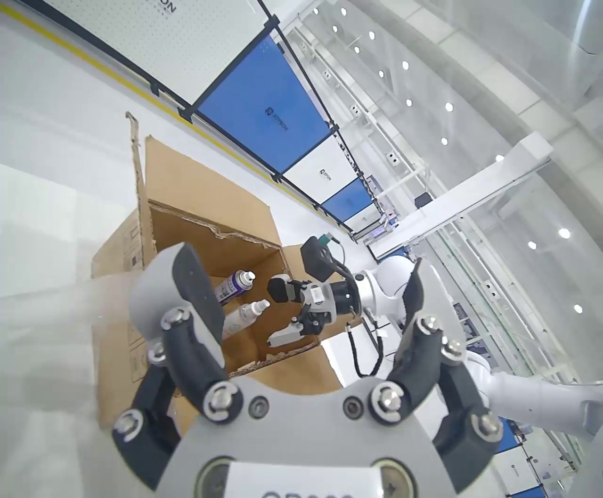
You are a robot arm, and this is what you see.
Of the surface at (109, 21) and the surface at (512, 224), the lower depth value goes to the surface at (109, 21).
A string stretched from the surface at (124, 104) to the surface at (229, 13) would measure 1.07 meters.
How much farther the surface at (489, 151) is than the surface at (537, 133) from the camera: 1.10 meters.
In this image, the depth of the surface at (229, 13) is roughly 1.62 meters.
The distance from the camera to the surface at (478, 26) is 3.75 meters.
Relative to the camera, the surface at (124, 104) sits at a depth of 1.49 meters.
